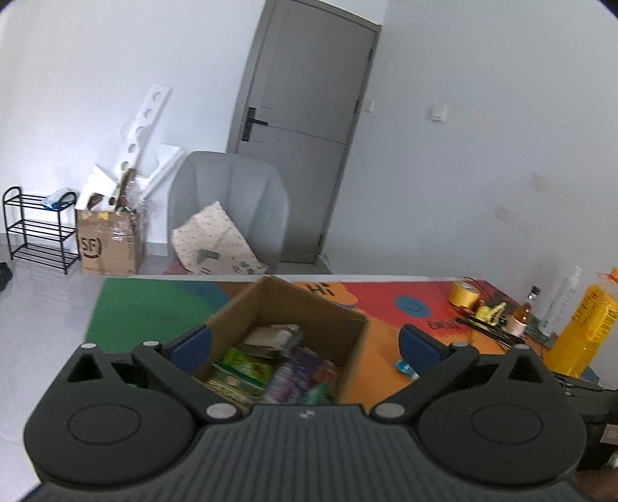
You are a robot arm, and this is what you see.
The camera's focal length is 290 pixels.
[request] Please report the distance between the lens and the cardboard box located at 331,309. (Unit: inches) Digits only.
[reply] 14.8
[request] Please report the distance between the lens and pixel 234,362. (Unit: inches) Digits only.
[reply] 13.0
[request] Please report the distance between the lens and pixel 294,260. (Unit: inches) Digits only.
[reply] 93.4
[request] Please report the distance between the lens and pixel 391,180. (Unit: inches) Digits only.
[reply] 63.5
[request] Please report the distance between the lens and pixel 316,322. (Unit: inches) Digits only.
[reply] 15.3
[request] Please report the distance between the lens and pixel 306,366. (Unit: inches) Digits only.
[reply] 13.6
